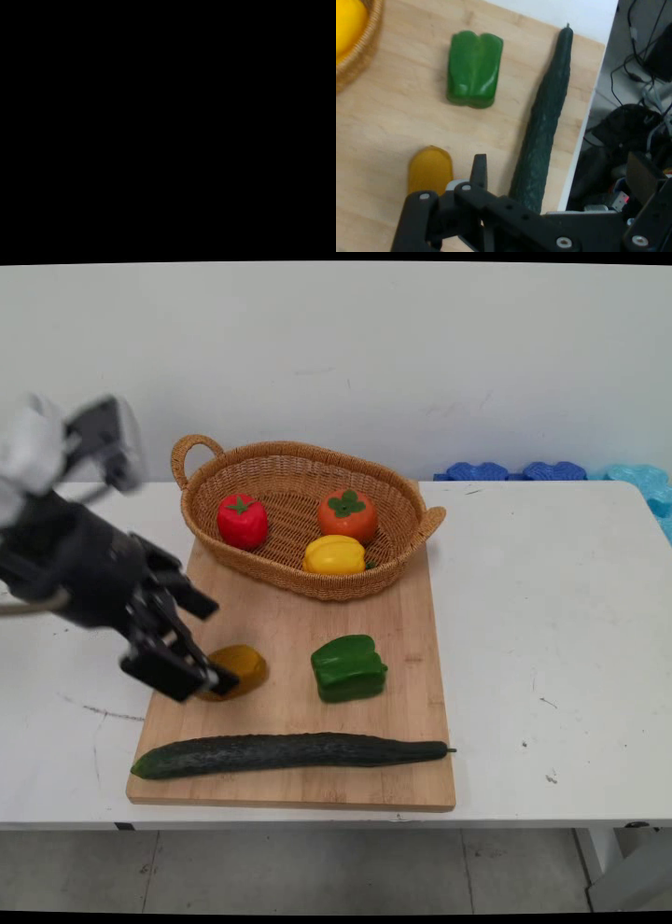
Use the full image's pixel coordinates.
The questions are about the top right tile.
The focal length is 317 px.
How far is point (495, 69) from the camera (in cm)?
35.1
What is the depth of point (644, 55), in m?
1.145
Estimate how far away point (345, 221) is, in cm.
34.6
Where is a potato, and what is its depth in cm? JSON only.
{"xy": [429, 169], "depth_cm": 31.8}
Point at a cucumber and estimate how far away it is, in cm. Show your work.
Location: (543, 136)
Endpoints: (530, 114), (557, 120)
Apparent span = sqrt((557 - 530)^2 + (120 - 114)^2) = 28 px
Physical span ≈ 3.3 cm
Distance = focal length * physical span / apparent span = 317 * 3.3 / 28 = 37.4 cm
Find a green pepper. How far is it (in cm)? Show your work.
Location: (473, 69)
Endpoints: (467, 105), (478, 35)
Apparent span = sqrt((478 - 467)^2 + (105 - 35)^2) = 71 px
Physical span ≈ 8.0 cm
Distance = focal length * physical span / apparent span = 317 * 8.0 / 71 = 35.7 cm
